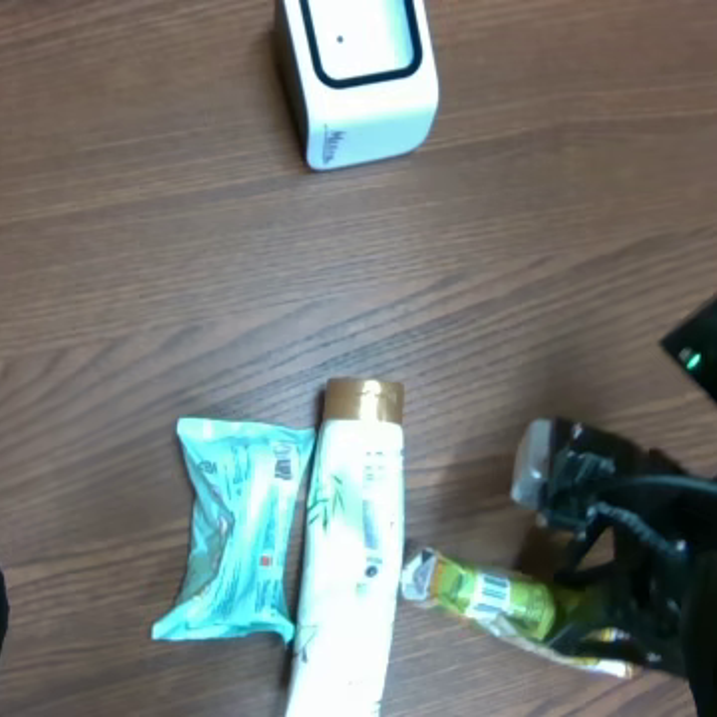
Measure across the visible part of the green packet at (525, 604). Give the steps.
Actual span ≈ 3.8 cm
Edges: (512, 643), (533, 581)
Span in pixels = √((533 - 512)² + (643 - 581)²) = 65 px
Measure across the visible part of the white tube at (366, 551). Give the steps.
Actual span ≈ 5.5 cm
Edges: (306, 545), (401, 555)
Span in pixels = √((401 - 306)² + (555 - 545)²) = 96 px
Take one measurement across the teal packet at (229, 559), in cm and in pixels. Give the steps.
Actual span ≈ 12.1 cm
Edges: (221, 636), (245, 422)
Span in pixels = √((245 - 221)² + (636 - 422)²) = 215 px
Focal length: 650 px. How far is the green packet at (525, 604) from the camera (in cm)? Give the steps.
Depth = focal length · actual span / span in pixels = 650 · 3.8 / 65 = 38.0 cm
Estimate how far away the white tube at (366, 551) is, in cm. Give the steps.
Depth = focal length · actual span / span in pixels = 650 · 5.5 / 96 = 37.2 cm
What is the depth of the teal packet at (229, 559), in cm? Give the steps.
Depth = focal length · actual span / span in pixels = 650 · 12.1 / 215 = 36.6 cm
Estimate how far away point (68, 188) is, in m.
0.428
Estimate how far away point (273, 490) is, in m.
0.378
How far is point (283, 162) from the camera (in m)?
0.454
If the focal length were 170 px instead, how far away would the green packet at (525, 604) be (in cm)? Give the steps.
Depth = focal length · actual span / span in pixels = 170 · 3.8 / 65 = 9.9 cm
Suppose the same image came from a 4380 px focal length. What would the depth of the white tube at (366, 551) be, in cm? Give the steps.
Depth = focal length · actual span / span in pixels = 4380 · 5.5 / 96 = 250.9 cm
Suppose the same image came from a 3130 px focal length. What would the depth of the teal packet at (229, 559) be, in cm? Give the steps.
Depth = focal length · actual span / span in pixels = 3130 · 12.1 / 215 = 176.2 cm
